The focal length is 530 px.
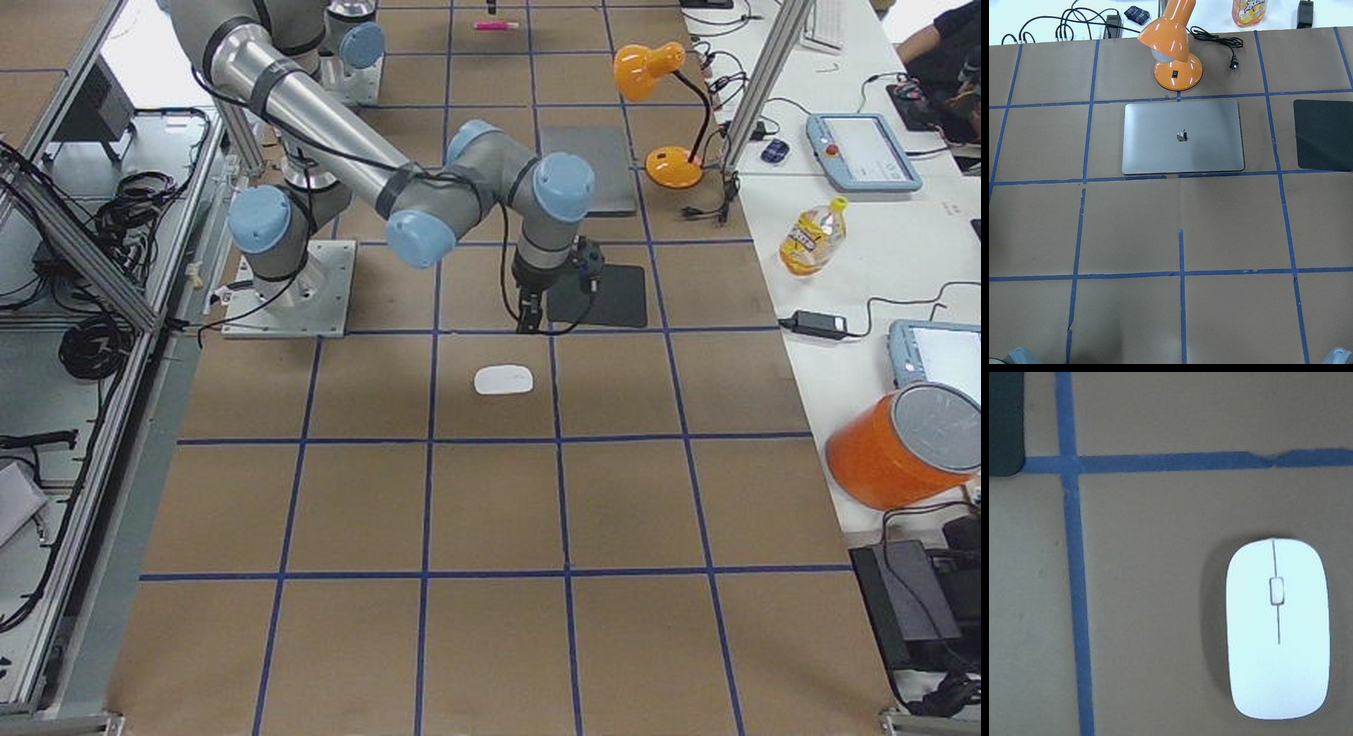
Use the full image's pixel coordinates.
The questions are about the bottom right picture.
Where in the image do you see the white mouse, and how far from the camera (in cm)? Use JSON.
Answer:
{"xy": [1276, 629], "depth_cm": 30.8}

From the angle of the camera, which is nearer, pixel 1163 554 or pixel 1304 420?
pixel 1304 420

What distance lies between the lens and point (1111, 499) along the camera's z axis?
31.2cm

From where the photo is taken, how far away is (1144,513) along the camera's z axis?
1.025 feet

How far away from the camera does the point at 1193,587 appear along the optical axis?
1.053ft

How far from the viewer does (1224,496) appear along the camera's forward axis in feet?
1.006

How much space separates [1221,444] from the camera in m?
0.300

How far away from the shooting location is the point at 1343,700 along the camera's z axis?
33.0 centimetres

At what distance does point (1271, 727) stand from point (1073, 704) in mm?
129

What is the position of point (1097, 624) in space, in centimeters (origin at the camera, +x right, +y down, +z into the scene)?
(-4.5, 4.4, 33.1)

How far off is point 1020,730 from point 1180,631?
0.425 ft

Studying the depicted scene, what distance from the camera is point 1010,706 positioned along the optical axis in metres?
0.349

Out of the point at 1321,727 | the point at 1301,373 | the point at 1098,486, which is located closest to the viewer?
the point at 1301,373

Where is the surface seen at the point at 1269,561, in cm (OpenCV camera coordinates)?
(5.6, 0.4, 30.2)

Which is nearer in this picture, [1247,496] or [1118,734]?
[1247,496]

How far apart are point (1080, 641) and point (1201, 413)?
0.513 feet

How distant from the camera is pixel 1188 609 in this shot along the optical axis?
1.064 ft

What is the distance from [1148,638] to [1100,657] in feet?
0.110
